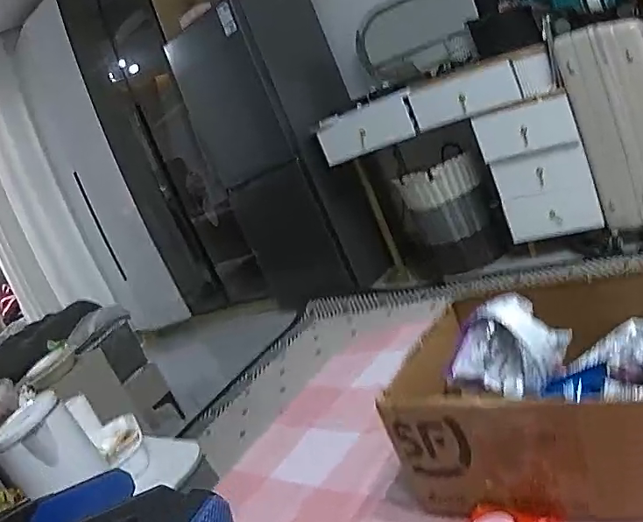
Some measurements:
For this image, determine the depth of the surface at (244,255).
~322.3 cm
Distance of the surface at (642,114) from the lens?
~161.0 cm
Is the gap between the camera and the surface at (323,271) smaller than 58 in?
No
